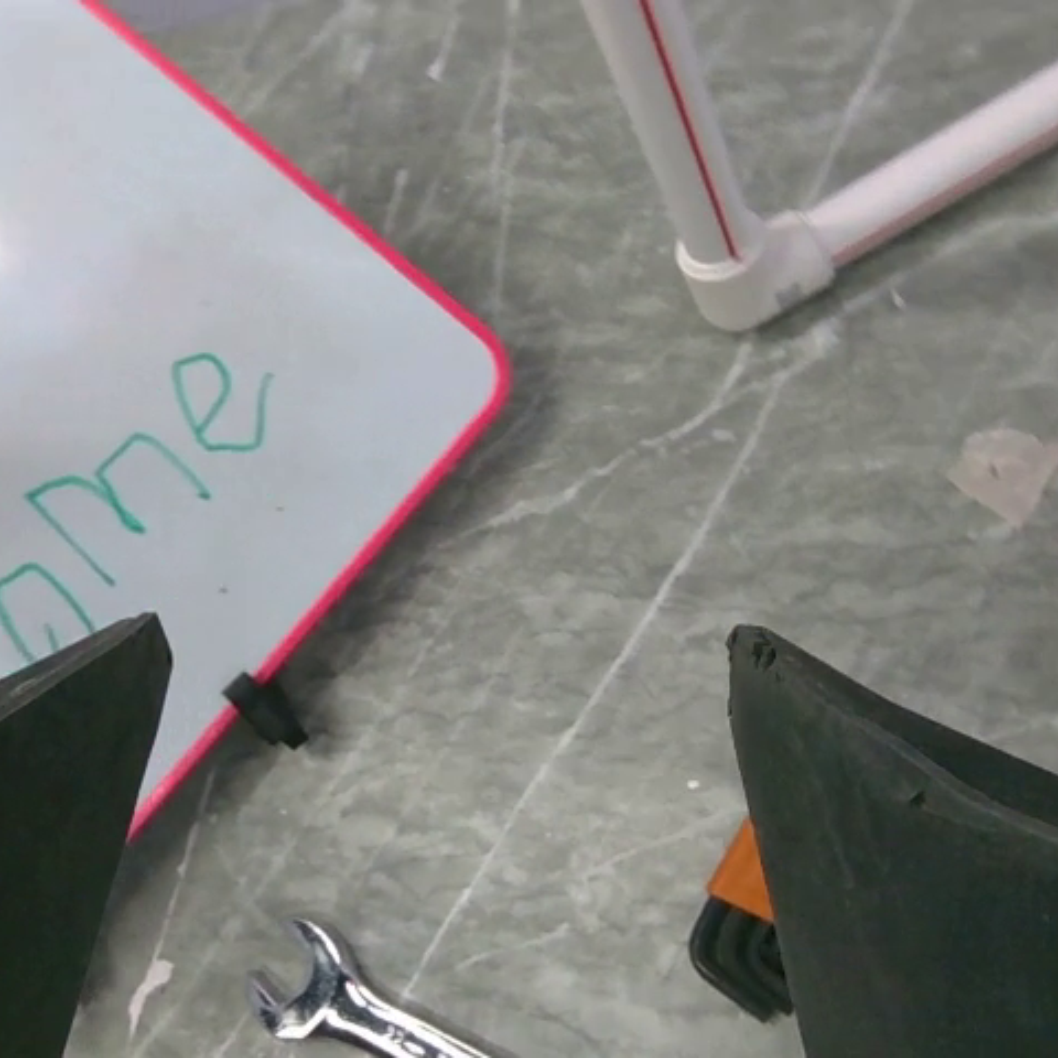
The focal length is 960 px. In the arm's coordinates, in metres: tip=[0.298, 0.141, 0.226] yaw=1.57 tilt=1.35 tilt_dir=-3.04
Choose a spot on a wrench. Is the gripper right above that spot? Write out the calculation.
Wrench: at (340, 1012)
Going straight down, the gripper lands at: (742, 835)
Offset right in the picture ≈ -0.153 m
Offset up in the picture ≈ -0.054 m
Picture right, in the arm's axes = (cos(yaw), sin(yaw)) = (cos(1.57), sin(1.57)) = (0.001, 1.000)
Picture up, in the arm's axes = (-sin(yaw), cos(yaw)) = (-1.000, 0.001)
Move = offset right × picture right + offset up × picture up = -0.153 × (0.001, 1.000) + (-0.054) × (-1.000, 0.001) = (0.054, -0.153) m
Goal = tip + move = (0.298, 0.141) + (0.054, -0.153) = (0.352, -0.012) m
Distance to move = √(0.054² + (-0.153)²) = 0.162 m
Lined up (within 0.02 m)? 0.162 ≥ 0.02, so no
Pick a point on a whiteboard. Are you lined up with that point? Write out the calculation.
Whiteboard: at (54, 391)
Going straight down, the gripper lands at: (742, 835)
Offset right in the picture ≈ -0.242 m
Offset up in the picture ≈ 0.181 m
Picture right, in the arm's axes = (cos(yaw), sin(yaw)) = (cos(1.57), sin(1.57)) = (0.001, 1.000)
Picture up, in the arm's axes = (-sin(yaw), cos(yaw)) = (-1.000, 0.001)
Move = offset right × picture right + offset up × picture up = -0.242 × (0.001, 1.000) + 0.181 × (-1.000, 0.001) = (-0.181, -0.242) m
Goal = tip + move = (0.298, 0.141) + (-0.181, -0.242) = (0.117, -0.101) m
Distance to move = √((-0.181)² + (-0.242)²) = 0.302 m
Lined up (within 0.02 m)? 0.302 ≥ 0.02, so no
